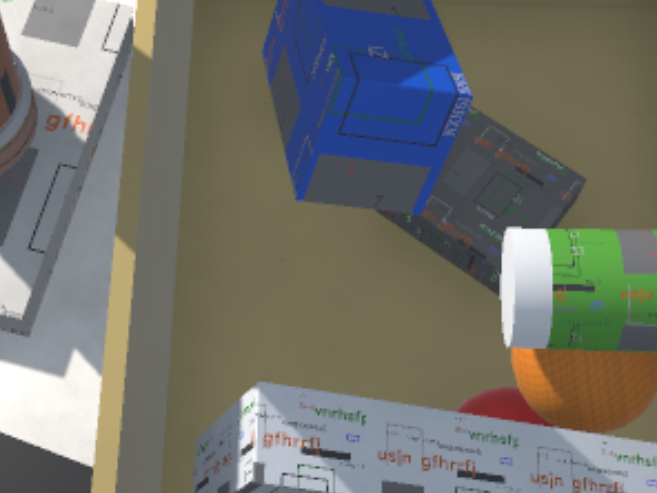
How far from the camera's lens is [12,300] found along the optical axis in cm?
68.4

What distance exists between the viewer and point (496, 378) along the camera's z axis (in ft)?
2.330

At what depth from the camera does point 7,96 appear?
2.194ft

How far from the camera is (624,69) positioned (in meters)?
0.793

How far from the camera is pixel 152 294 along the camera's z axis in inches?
22.57

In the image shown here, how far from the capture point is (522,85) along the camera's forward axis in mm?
785

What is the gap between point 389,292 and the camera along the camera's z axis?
726 millimetres

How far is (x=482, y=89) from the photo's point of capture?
78.2 centimetres

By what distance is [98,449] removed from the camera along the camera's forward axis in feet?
1.509

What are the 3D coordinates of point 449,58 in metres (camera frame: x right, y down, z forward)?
(0.060, -0.095, 0.660)

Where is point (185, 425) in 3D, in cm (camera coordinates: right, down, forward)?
(-7.7, 9.5, 68.8)
